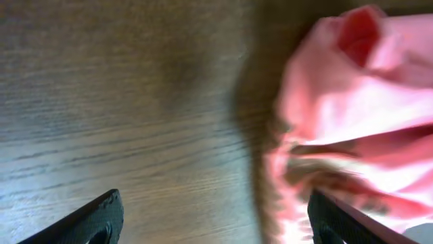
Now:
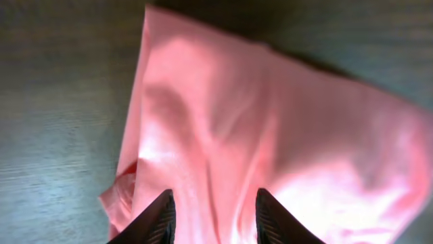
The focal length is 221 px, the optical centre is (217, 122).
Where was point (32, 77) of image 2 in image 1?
out of view
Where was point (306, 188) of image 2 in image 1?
out of view
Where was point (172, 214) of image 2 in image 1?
on the gripper
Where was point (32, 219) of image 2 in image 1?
out of view
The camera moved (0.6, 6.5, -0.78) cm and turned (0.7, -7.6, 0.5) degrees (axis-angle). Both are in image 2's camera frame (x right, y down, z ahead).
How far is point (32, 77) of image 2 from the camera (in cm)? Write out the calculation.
Same point in image 1: out of view, so can't triangulate
Estimated depth ≈ 13.2 cm
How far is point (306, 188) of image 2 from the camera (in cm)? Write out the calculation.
Same point in image 1: out of view, so can't triangulate
Estimated depth ≈ 16.6 cm
